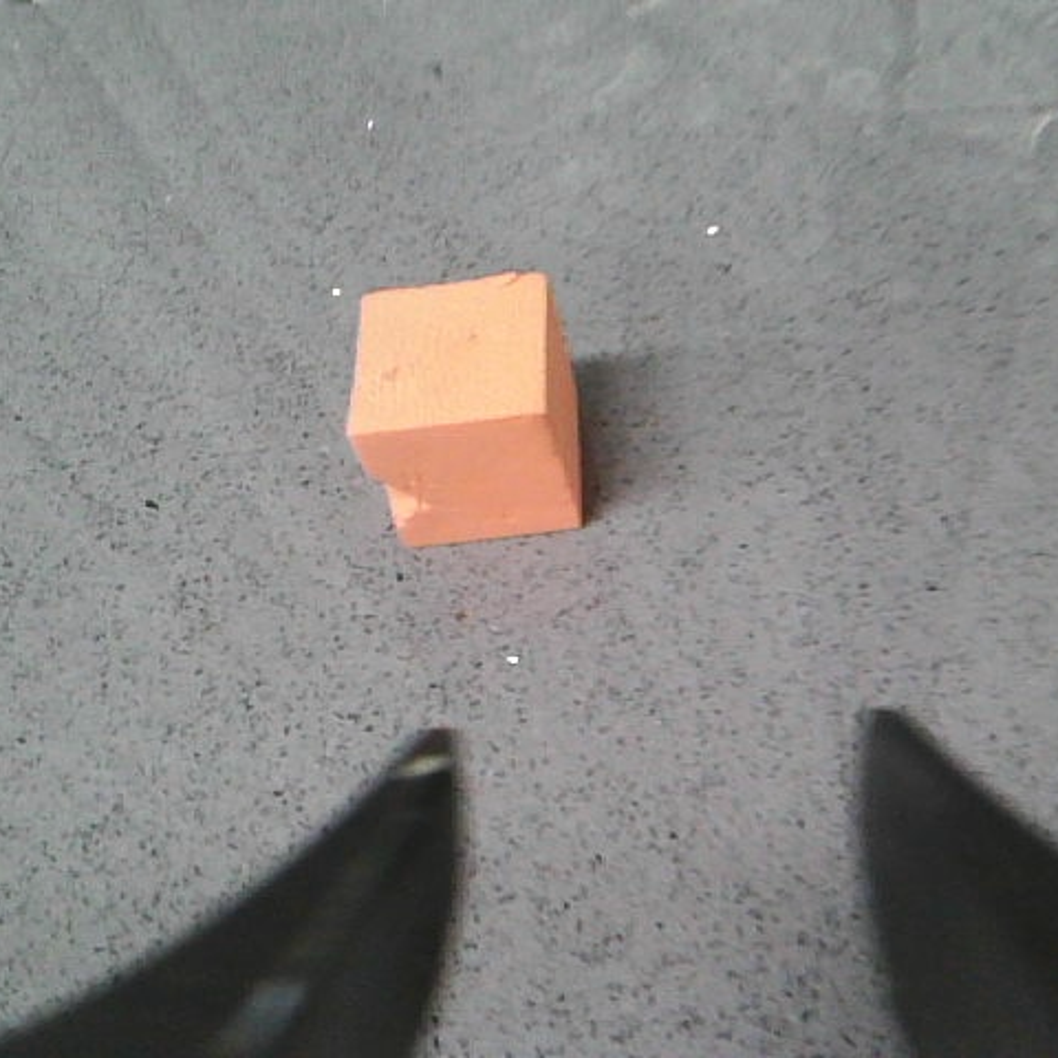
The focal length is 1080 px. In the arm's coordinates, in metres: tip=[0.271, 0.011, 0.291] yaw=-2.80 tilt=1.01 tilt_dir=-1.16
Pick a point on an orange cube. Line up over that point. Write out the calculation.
Orange cube: pixel (466, 408)
Where the gripper would land: below the picture
Error right in the picture ~ -0.073 m
Error up in the picture ~ 0.166 m
Picture right, in the arm's axes = (cos(yaw), sin(yaw)) = (cos(-2.80), sin(-2.80)) = (-0.942, -0.335)
Picture up, in the arm's axes = (-sin(yaw), cos(yaw)) = (0.335, -0.942)
Move = error right * picture right + error up * picture up = -0.073 * (-0.942, -0.335) + 0.166 * (0.335, -0.942) = (0.124, -0.132) m
New position = tip + move = (0.271, 0.011) + (0.124, -0.132) = (0.395, -0.121) m
Distance to move = sqrt(0.124**2 + (-0.132)**2) = 0.181 m
Lined up before moving (within 0.02 m)? 0.181 >= 0.02, so no
